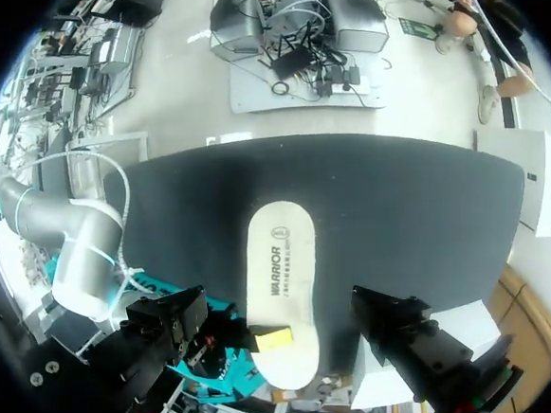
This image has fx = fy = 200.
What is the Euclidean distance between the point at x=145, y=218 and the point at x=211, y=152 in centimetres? about 27.5 cm
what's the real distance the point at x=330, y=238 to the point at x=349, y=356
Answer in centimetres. about 39.8 cm
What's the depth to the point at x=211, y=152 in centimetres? about 35.2 cm
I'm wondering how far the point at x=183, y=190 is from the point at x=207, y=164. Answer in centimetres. about 8.5 cm
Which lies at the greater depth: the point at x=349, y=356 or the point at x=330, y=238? the point at x=349, y=356
